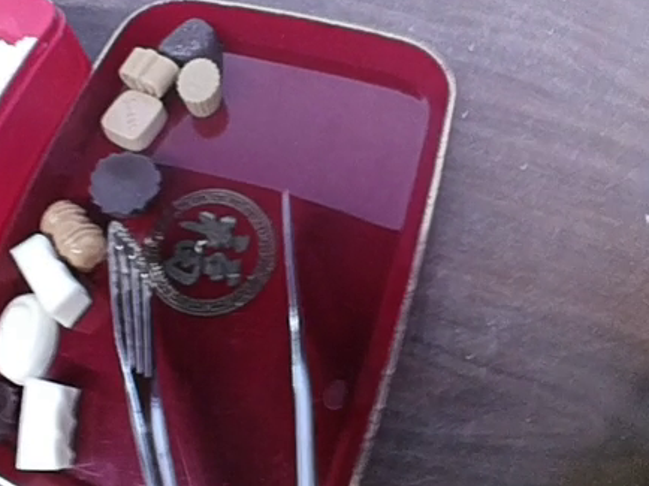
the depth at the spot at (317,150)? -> Approx. 22.4 cm
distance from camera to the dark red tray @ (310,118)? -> Approx. 23.0 cm
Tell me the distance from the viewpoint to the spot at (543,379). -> Approx. 19.1 cm
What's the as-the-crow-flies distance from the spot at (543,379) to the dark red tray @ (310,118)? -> Approx. 15.3 cm
